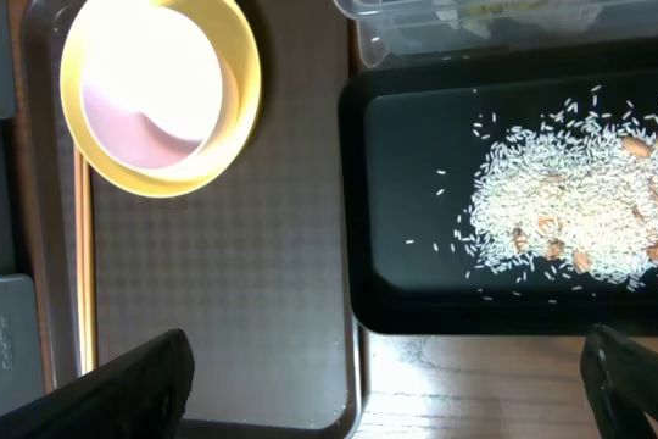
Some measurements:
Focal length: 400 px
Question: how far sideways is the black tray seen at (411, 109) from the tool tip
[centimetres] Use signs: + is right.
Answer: +2.3

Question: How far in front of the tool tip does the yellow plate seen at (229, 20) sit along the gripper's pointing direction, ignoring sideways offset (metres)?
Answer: 0.276

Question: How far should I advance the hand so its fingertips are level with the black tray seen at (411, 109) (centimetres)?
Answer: 24.0

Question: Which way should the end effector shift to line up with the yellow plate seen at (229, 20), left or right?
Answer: left

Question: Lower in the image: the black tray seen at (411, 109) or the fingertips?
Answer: the fingertips

